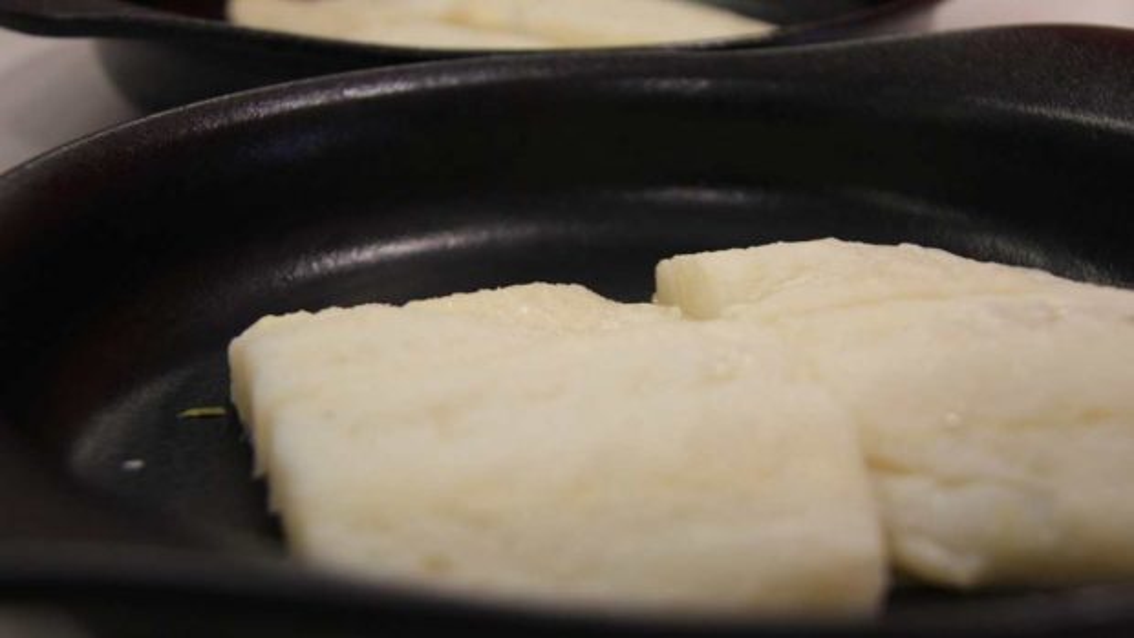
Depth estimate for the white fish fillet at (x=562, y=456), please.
26.6 centimeters.
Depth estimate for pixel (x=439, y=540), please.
25.5 centimeters.
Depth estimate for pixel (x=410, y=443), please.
26.7 centimeters.
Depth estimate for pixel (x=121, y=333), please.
33.1 centimeters.
